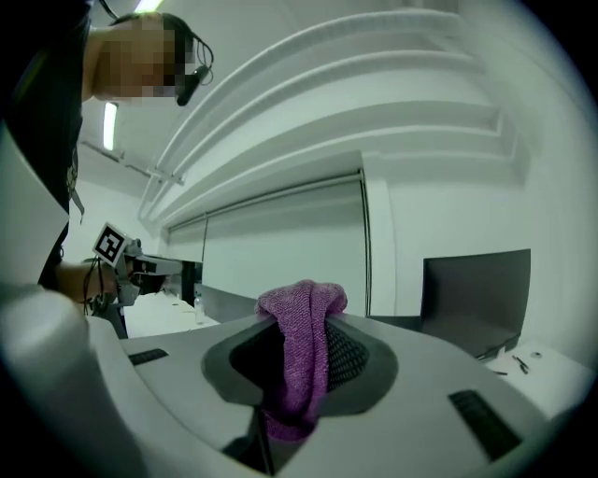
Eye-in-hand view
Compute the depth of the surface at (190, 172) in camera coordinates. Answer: Roughly 1288 mm
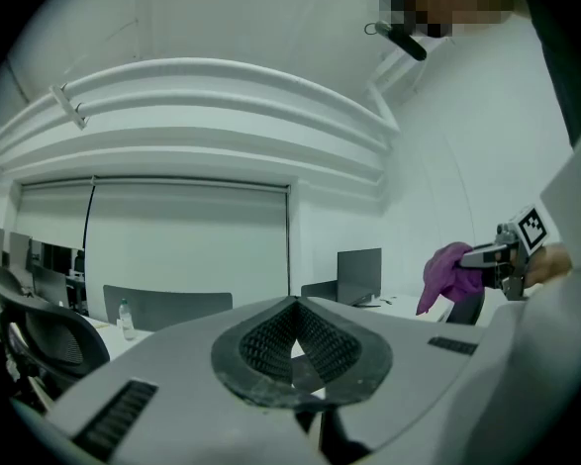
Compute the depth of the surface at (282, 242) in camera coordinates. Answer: Roughly 1214 mm
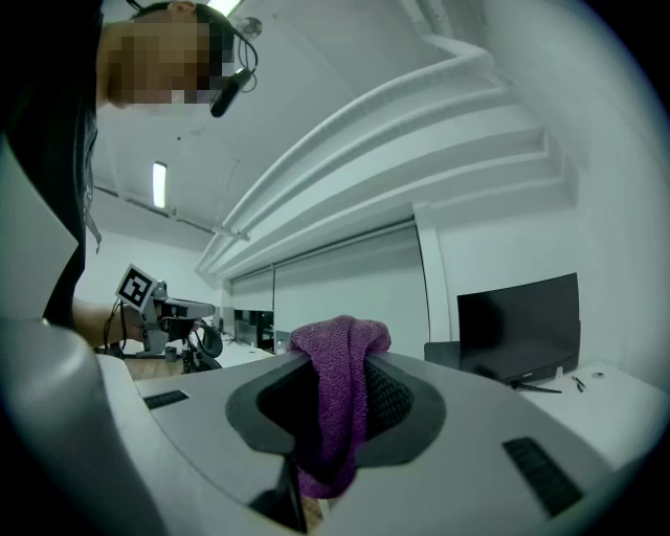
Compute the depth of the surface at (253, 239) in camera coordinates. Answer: Roughly 1842 mm
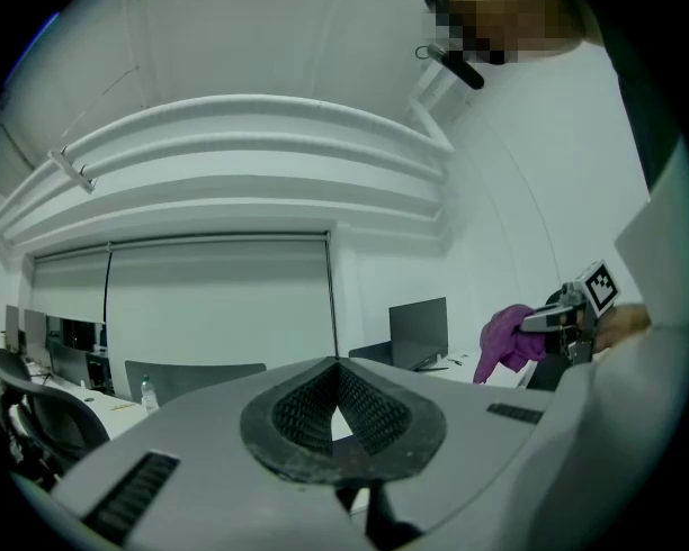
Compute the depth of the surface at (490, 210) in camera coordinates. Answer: Roughly 1070 mm
